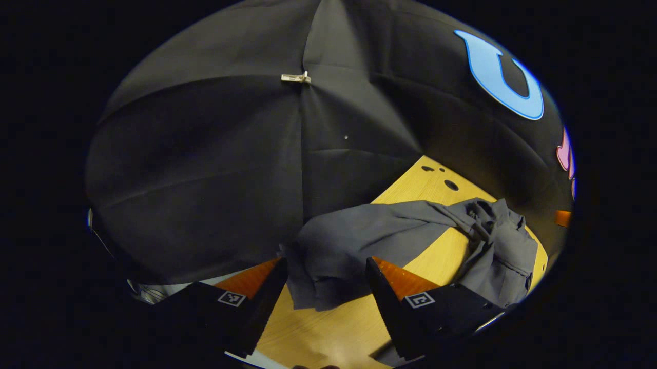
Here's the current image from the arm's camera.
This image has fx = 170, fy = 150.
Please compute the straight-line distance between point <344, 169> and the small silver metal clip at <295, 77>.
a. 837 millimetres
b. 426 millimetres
b
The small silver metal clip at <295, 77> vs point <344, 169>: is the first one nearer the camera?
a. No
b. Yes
b
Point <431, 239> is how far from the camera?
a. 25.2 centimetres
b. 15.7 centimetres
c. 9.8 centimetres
a
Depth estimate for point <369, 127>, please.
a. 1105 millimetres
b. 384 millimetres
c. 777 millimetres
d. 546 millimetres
d
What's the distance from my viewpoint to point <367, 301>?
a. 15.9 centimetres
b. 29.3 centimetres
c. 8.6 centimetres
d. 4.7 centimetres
a
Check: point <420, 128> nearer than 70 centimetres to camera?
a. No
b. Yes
b
